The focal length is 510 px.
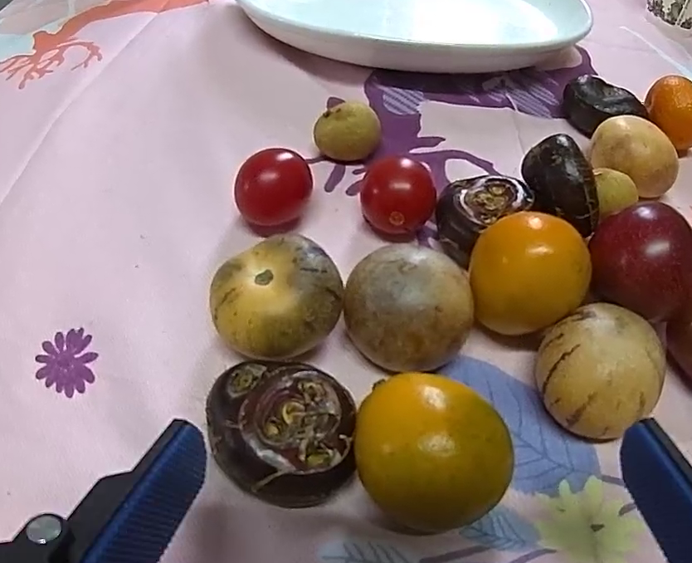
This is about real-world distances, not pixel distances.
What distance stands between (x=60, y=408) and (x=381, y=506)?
0.108 m

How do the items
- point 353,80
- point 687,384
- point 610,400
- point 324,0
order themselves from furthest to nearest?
1. point 324,0
2. point 353,80
3. point 687,384
4. point 610,400

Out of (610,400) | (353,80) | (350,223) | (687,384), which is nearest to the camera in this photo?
(610,400)

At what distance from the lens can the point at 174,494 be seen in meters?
0.097

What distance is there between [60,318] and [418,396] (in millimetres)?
134

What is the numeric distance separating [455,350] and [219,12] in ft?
1.015

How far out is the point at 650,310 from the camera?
137 mm

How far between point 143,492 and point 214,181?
156 millimetres

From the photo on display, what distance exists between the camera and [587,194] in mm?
170

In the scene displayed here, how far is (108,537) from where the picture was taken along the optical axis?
0.234 ft

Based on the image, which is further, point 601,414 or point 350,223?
point 350,223

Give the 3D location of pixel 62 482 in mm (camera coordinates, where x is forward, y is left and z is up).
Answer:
(130, 89, -60)

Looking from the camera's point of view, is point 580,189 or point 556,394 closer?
point 556,394

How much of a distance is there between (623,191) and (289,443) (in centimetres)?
16.7

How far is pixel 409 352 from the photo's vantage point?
5.76 inches

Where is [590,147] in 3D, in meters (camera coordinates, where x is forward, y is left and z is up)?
(0.239, -0.127, 0.071)

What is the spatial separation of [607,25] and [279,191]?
35.5cm

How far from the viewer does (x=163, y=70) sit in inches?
11.00

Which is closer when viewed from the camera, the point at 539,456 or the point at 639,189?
the point at 539,456

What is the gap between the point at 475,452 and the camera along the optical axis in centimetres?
11.0

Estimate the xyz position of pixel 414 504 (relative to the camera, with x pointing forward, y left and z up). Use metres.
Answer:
(0.109, -0.015, -0.052)

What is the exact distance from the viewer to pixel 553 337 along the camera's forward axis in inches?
5.56

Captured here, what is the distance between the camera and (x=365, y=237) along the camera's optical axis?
0.197 m
